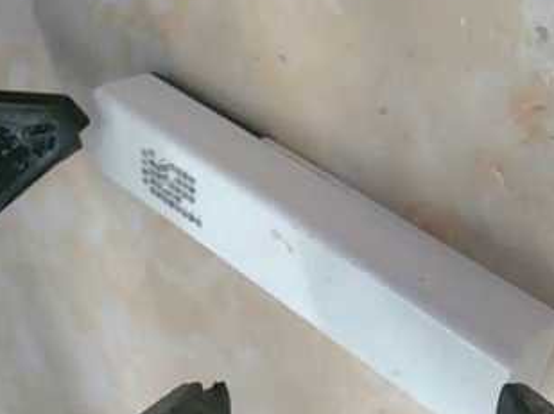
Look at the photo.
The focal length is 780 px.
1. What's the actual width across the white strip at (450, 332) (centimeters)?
3 centimeters
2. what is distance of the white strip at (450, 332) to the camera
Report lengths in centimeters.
17 centimeters
